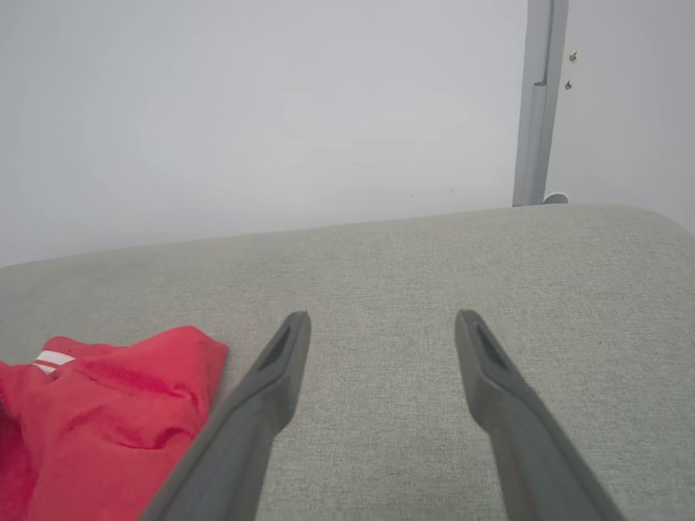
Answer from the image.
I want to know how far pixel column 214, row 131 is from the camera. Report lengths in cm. Close to 60.4 cm.
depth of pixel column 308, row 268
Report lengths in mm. Looks like 392 mm.
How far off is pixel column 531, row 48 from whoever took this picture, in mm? Close to 515 mm.
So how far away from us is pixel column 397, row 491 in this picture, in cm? Around 20.5 cm.
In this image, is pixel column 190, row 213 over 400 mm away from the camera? Yes.
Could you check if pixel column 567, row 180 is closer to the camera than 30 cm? No.
